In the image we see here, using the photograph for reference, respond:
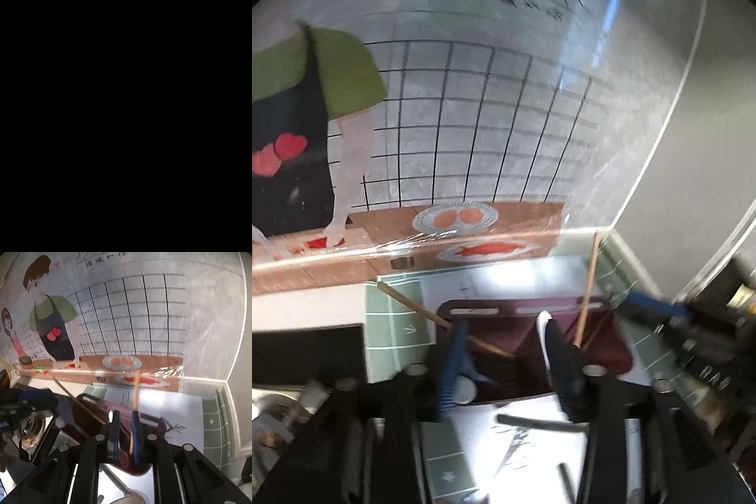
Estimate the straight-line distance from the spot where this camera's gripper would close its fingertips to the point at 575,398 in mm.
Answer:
64

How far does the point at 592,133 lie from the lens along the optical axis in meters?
0.278

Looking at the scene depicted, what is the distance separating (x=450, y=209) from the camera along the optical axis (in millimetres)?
298

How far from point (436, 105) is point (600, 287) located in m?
0.387

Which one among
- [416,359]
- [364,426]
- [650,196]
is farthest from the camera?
[650,196]

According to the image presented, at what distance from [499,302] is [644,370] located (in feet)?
0.931

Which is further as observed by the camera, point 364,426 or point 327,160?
point 327,160

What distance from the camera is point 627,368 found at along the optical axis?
0.197 meters

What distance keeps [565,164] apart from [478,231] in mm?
155

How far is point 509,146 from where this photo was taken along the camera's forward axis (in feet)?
0.853

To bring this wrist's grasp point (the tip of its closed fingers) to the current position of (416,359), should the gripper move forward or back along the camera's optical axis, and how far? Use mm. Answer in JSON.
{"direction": "forward", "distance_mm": 127}

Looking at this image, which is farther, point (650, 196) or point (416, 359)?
point (650, 196)

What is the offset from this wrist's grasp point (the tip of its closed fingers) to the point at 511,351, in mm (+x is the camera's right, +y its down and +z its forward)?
(9, 64, 106)

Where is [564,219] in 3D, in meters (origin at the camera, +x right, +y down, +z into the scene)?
(0.101, -0.055, 0.388)

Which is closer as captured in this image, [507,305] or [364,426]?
[364,426]

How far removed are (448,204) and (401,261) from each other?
106 mm

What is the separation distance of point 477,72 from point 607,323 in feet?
0.972

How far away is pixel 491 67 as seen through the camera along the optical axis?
182 millimetres

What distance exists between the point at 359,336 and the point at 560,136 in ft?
1.185

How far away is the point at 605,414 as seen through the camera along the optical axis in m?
0.056

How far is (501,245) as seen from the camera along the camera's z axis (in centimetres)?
36.3

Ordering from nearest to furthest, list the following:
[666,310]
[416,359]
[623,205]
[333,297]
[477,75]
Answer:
1. [666,310]
2. [477,75]
3. [416,359]
4. [333,297]
5. [623,205]

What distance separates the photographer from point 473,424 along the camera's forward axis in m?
0.217

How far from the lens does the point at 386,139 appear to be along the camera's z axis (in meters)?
0.202

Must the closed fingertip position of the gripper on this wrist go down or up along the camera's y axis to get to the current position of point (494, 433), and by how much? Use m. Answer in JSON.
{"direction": "down", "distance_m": 0.167}

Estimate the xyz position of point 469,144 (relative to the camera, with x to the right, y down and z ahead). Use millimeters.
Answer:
(-38, -118, 242)

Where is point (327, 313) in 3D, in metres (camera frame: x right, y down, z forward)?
(-0.247, 0.083, 0.260)
